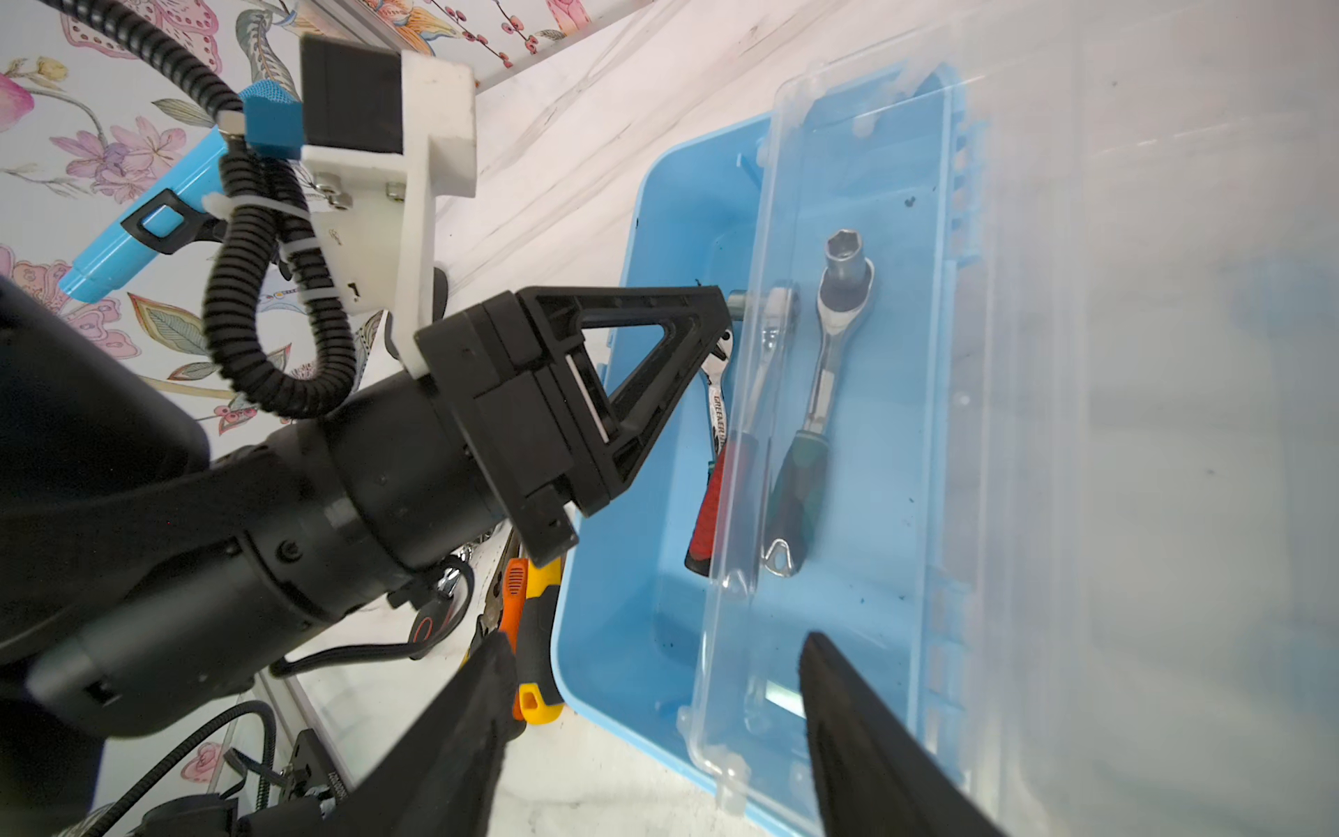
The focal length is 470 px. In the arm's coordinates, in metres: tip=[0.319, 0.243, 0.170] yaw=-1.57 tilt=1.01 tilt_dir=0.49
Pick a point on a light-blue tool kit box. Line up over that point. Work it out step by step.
Light-blue tool kit box: pixel (1057, 423)
Spot straight below the gripper: (852, 623)
Gap right in the picture ~ 0.091 m
Gap up in the picture ~ 0.071 m
Picture right, in the arm's axes = (cos(yaw), sin(yaw)) = (cos(-1.57), sin(-1.57)) = (0.001, -1.000)
Picture up, in the arm's axes = (-sin(yaw), cos(yaw)) = (1.000, 0.001)
Move = gap right * picture right + gap up * picture up = 0.091 * (0.001, -1.000) + 0.071 * (1.000, 0.001) = (0.071, -0.091) m
Goal = tip + move = (0.319, 0.243) + (0.071, -0.091) = (0.390, 0.152) m
Length of the move = sqrt(0.071**2 + (-0.091)**2) = 0.115 m
Lined up before moving (within 0.02 m)? 0.115 >= 0.02, so no
